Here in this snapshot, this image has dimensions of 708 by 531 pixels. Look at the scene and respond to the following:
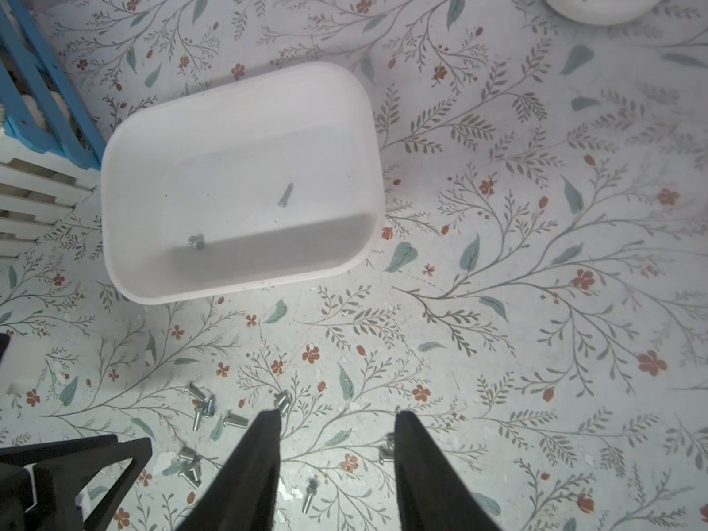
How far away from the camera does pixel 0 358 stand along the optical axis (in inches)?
6.37

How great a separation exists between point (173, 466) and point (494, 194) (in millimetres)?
402

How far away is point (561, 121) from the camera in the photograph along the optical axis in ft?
0.903

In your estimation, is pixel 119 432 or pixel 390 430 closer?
pixel 390 430

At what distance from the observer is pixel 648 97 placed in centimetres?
26.9

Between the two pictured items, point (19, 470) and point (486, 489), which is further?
point (486, 489)

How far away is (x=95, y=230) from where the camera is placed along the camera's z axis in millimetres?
326

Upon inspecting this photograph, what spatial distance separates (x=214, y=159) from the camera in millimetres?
308

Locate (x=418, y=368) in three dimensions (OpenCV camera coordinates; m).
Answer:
(0.057, 0.086, 0.275)

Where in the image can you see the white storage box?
[282,263]

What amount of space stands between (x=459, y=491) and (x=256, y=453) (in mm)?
47

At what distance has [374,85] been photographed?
0.298 meters

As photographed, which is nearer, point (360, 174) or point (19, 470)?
point (19, 470)

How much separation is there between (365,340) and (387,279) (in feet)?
0.189

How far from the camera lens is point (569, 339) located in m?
0.262

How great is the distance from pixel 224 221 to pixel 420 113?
22.2 cm

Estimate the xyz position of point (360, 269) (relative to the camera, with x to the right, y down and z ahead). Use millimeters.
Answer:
(6, 3, 287)

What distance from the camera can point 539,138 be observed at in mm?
277
